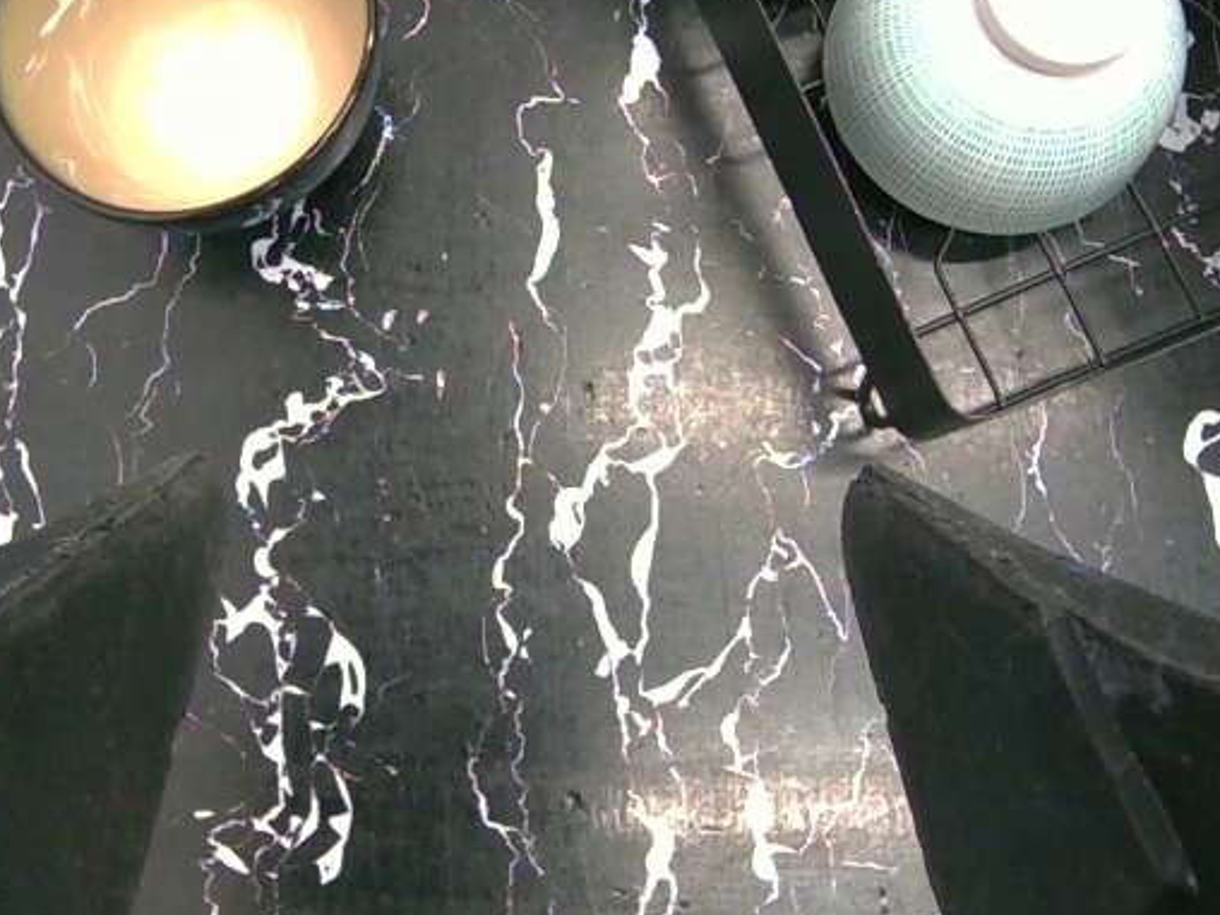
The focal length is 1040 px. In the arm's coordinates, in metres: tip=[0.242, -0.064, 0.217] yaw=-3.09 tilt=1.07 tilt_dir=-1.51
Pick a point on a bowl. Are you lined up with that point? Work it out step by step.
Bowl: at (181, 25)
Where the gripper would land if lowered straight down: (552, 528)
Gap right in the picture ≈ -0.112 m
Gap up in the picture ≈ 0.148 m
Picture right, in the arm's axes = (cos(yaw), sin(yaw)) = (cos(-3.09), sin(-3.09)) = (-0.999, -0.052)
Picture up, in the arm's axes = (-sin(yaw), cos(yaw)) = (0.052, -0.999)
Move = gap right * picture right + gap up * picture up = -0.112 * (-0.999, -0.052) + 0.148 * (0.052, -0.999) = (0.120, -0.142) m
Goal = tip + move = (0.242, -0.064) + (0.120, -0.142) = (0.362, -0.206) m
Distance to move = sqrt(0.120^2 + (-0.142)^2) = 0.186 m
Lined up (within 0.02 m)? 0.186 >= 0.02, so no
